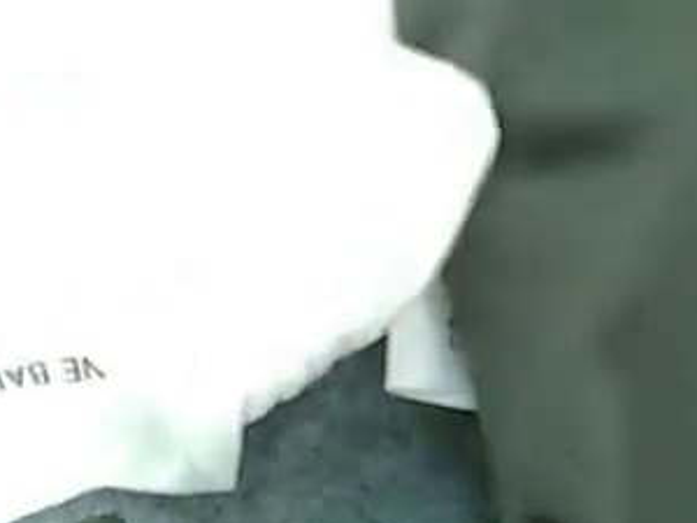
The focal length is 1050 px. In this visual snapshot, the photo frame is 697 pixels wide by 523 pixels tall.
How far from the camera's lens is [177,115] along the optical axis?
118mm

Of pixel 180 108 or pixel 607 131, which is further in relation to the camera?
pixel 607 131

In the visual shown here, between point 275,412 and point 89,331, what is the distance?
0.114 ft

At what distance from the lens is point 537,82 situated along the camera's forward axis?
147mm

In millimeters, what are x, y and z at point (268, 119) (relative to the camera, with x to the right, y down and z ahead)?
(-9, -16, 118)

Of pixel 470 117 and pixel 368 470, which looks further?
pixel 368 470

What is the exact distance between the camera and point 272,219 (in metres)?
0.117

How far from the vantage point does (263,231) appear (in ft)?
0.385

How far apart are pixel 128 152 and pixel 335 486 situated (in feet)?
0.189

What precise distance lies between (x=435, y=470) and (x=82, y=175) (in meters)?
0.067

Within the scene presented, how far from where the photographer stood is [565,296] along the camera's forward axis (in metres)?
0.148

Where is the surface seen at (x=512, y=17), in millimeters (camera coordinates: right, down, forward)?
(21, -31, 146)

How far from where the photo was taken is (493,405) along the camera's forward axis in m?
0.145

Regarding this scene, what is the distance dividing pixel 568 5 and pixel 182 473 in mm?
79

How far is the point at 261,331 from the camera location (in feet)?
0.385

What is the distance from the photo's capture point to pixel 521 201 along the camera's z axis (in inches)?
5.84

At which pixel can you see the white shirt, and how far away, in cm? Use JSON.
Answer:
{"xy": [31, 161], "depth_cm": 11.7}
